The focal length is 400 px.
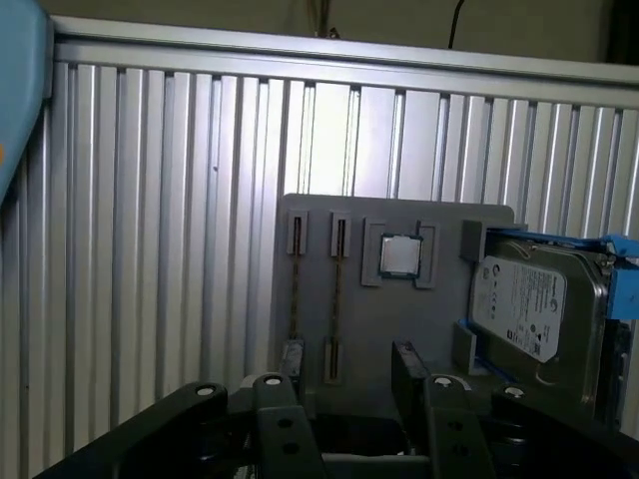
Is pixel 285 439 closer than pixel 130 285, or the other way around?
pixel 285 439

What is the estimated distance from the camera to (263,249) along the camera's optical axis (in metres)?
0.347

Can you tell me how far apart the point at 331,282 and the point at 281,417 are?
0.252m

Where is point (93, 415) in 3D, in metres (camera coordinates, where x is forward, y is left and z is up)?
(0.359, 0.209, -0.158)

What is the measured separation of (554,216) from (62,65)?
446 mm

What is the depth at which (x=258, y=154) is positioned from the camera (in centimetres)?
33.9

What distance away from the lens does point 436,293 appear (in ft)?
1.139

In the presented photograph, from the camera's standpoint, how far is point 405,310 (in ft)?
1.141

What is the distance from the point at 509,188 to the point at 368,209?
0.129 metres

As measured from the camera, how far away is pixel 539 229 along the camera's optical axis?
354mm

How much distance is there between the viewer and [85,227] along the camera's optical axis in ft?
1.114

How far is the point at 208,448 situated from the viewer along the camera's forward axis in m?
0.102

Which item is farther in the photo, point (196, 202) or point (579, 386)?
point (196, 202)

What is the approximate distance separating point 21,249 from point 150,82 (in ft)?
0.604

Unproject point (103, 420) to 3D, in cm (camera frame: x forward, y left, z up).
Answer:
(35.7, 19.8, -16.1)

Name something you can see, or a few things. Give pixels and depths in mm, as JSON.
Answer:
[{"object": "hard drive", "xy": [529, 310], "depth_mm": 260}, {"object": "CPU", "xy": [401, 255], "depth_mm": 332}]

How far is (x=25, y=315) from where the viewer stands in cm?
34.9

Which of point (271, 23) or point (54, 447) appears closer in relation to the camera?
point (54, 447)
